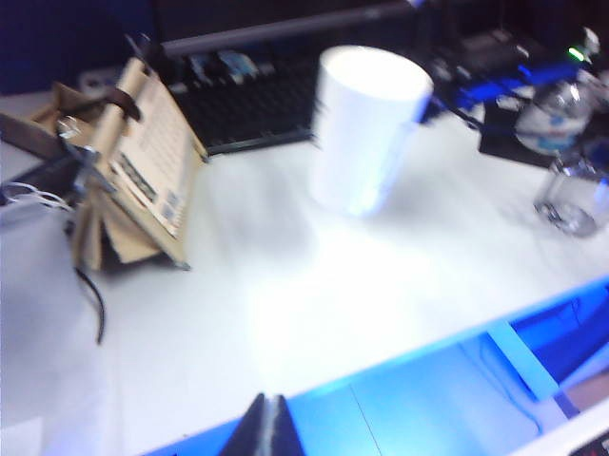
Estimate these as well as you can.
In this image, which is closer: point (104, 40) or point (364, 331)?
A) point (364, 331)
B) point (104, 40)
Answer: A
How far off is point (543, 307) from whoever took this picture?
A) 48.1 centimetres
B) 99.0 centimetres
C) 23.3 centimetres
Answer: A
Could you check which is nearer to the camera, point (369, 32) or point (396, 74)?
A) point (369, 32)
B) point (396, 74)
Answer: B
